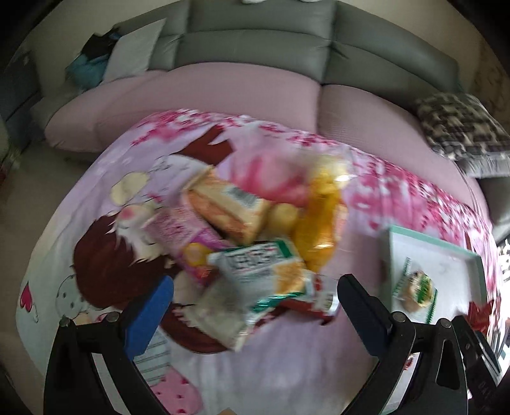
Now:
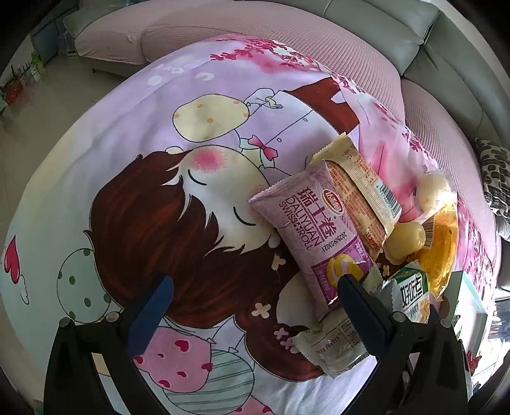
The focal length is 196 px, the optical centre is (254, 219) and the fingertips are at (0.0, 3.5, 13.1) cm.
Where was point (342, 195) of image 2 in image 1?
[200, 207]
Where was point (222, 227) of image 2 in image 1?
[136, 249]
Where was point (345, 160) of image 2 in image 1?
[199, 185]
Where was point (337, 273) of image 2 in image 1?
[193, 257]
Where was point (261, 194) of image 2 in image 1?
[147, 223]
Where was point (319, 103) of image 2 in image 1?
[198, 151]
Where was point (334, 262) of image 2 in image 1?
[187, 249]
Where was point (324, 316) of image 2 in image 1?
[202, 292]
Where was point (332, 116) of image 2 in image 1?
[206, 157]
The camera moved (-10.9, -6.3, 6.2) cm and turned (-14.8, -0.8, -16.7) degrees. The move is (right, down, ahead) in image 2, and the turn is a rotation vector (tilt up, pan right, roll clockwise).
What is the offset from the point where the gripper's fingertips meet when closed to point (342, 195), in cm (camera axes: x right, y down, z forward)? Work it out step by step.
Match in image 1: (200, 207)
Lens distortion: small
With the camera's turn undone = (200, 207) rotated by (14.8, 0.8, 16.7) degrees = (213, 139)
Shift in x = 213 - 342 = -129 px
Pixels from centre = 213 - 254 = -41 px
Depth = (focal length · move right - pixels from centre · move ahead) / shift = (196 · (-10.9) - (-41) · 6.2) / (-129) = (-2136.4 - (-254.2)) / (-129) = -1882.2 / (-129) = 14.6 cm
Right of the camera ≈ 7.1 cm
Down from the camera ≈ -2.0 cm
From the fingertips = (right, down, depth) - fingertips = (7.1, -2.0, 14.6) - (0.0, 3.5, 13.1) = (7.1, -5.5, 1.5) cm
If I closed now, would that point be between the fingertips? no
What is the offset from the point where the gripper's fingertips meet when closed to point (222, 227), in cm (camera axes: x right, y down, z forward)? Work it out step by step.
Match in image 1: (136, 249)
Lens distortion: too large to triangulate
Estimated depth ≈ 13.6 cm
Right of the camera = (x - centre x) · depth / focal length = (222 - 254) · 13.6 / 196 = -2.2 cm
Down from the camera = (y - centre y) · depth / focal length = (227 - 219) · 13.6 / 196 = 0.6 cm
From the fingertips = (right, down, depth) - fingertips = (-2.2, 0.6, 13.6) - (0.0, 3.5, 13.1) = (-2.2, -2.9, 0.5) cm
If I closed now, would that point be between the fingertips? no
